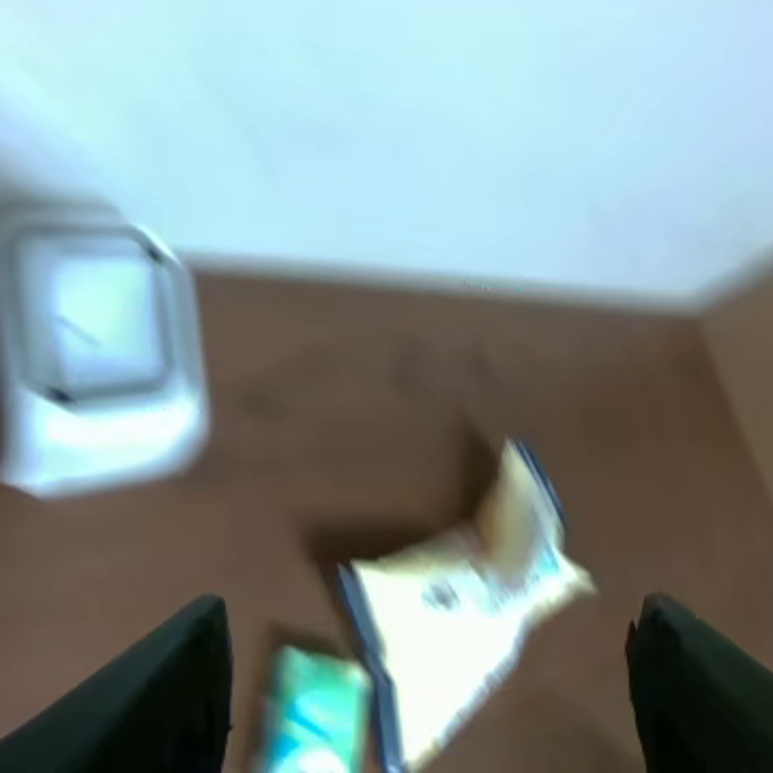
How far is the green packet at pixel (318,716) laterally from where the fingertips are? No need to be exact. Left by 6 cm
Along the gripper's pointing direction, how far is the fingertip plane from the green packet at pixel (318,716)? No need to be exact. ~19 cm
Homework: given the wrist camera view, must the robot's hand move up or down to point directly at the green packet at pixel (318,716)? Down
